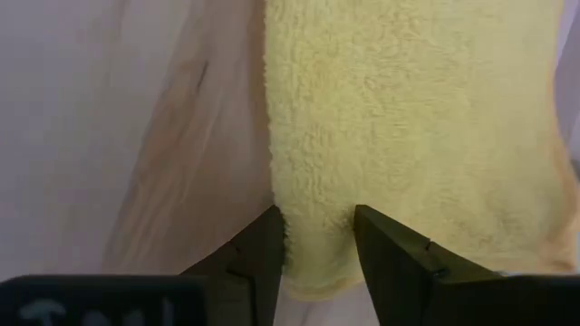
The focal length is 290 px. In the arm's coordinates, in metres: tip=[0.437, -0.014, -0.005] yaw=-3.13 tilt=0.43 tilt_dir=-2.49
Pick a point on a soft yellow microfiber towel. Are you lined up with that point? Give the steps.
Soft yellow microfiber towel: at (413, 132)
Going straight down, the gripper lands at: (319, 214)
Offset right in the picture ≈ 0.038 m
Offset up in the picture ≈ 0.030 m
Picture right, in the arm's axes = (cos(yaw), sin(yaw)) = (cos(-3.13), sin(-3.13)) = (-1.000, -0.012)
Picture up, in the arm's axes = (-sin(yaw), cos(yaw)) = (0.012, -1.000)
Move = offset right · picture right + offset up · picture up = 0.038 · (-1.000, -0.012) + 0.030 · (0.012, -1.000) = (-0.038, -0.030) m
New position = tip + move = (0.437, -0.014) + (-0.038, -0.030) = (0.399, -0.044) m
Distance to move = √((-0.038)² + (-0.030)²) = 0.048 m
Lined up (within 0.02 m)? 0.048 ≥ 0.02, so no
